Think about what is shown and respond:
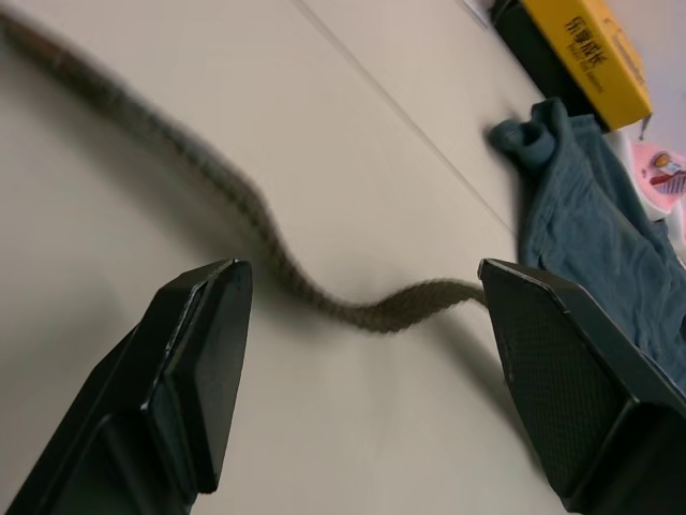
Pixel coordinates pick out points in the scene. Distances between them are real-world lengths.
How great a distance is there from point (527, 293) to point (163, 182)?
3.77 inches

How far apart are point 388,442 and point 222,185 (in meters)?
0.096

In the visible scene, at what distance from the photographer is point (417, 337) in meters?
0.158

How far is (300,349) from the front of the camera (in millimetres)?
122

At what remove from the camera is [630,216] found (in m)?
0.374

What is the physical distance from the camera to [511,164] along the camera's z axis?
288 millimetres

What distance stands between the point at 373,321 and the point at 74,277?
3.29 inches

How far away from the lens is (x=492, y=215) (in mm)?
243

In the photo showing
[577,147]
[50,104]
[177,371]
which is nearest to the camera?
[177,371]

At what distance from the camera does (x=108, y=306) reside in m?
0.098

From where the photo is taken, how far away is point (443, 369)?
0.161 metres

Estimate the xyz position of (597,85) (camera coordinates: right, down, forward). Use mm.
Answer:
(267, -176, 427)

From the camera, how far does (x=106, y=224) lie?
0.342 ft

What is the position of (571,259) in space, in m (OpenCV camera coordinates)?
(0.154, 0.002, 0.275)

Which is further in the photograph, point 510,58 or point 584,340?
point 510,58

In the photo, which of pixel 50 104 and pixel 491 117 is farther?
pixel 491 117

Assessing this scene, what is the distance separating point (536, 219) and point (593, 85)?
0.901 ft

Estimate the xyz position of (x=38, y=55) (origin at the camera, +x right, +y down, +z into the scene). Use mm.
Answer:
(-77, -51, 106)

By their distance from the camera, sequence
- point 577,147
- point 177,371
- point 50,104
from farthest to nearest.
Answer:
point 577,147 > point 50,104 > point 177,371

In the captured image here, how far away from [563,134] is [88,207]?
32.4cm

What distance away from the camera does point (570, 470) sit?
0.210 ft

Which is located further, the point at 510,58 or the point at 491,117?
the point at 510,58

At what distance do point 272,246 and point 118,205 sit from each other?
0.041 meters
